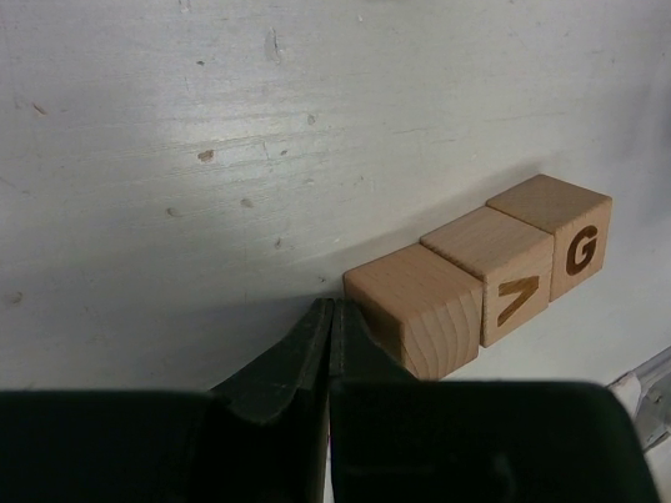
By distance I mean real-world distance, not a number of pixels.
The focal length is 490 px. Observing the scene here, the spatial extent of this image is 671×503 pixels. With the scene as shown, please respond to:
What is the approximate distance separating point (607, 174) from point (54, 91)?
0.663 ft

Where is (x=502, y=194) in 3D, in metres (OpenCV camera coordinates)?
(0.060, -0.020, 0.171)

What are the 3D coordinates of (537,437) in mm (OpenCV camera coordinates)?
(13, 12, 31)

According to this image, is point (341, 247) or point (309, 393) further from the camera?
point (341, 247)

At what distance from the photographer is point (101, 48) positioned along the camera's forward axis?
0.10 metres

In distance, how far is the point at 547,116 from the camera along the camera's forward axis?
16.8 centimetres

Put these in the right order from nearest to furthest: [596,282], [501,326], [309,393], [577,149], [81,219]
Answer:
[309,393], [81,219], [501,326], [577,149], [596,282]

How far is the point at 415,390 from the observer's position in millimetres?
34

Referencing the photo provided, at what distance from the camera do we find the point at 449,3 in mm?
130

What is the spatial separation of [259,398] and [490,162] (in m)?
0.12

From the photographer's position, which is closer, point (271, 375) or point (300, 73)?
point (271, 375)

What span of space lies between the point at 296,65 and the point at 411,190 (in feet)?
0.17

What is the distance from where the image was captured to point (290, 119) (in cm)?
12.0

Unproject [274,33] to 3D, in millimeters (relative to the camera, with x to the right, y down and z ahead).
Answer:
(-14, -50, 111)

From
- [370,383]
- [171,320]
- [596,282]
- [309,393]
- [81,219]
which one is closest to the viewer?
[370,383]

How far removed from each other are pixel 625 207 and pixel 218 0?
0.20 metres

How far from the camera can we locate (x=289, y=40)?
113mm

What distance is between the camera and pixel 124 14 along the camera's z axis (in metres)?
0.10

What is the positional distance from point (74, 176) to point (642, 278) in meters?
0.28

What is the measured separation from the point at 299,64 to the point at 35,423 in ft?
0.33

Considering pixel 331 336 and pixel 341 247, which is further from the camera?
pixel 341 247

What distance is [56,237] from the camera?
104 millimetres

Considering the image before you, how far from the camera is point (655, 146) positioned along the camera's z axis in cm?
21.4
